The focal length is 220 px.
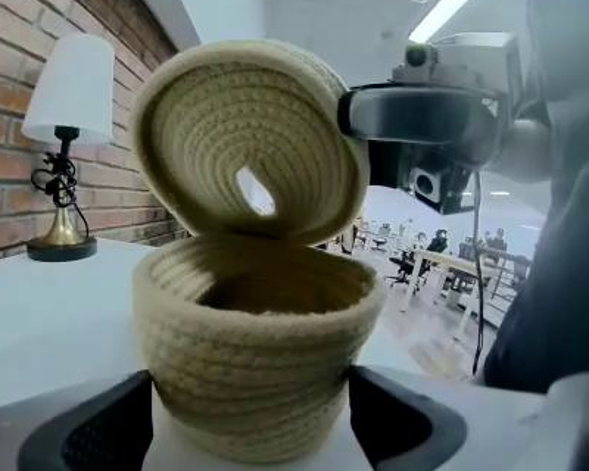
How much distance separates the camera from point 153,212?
77.7 centimetres

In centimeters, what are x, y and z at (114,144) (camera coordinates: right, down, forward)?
(-48.6, -27.3, 48.1)

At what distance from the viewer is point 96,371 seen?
10.0cm

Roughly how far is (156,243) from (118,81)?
62.6 cm

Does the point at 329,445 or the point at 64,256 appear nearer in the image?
the point at 329,445

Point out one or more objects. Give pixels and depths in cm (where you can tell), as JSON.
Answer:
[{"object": "lid", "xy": [243, 137]}, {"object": "table lamp", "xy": [66, 137], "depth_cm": 23.7}]

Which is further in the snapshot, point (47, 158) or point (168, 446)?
point (47, 158)

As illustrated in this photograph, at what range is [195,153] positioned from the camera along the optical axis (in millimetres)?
131

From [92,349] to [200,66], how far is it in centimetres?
21.8

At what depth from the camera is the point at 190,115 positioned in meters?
0.117

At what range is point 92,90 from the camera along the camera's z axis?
0.238m

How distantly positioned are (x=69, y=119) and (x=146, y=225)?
1.941 ft

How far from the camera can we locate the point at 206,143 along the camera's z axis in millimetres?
129

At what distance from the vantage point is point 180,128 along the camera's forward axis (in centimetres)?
12.0

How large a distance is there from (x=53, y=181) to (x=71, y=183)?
3.5cm

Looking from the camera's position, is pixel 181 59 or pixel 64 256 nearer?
pixel 181 59

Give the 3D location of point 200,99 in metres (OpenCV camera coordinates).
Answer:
(-0.050, -0.081, 0.113)

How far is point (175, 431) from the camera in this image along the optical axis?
8.5 cm
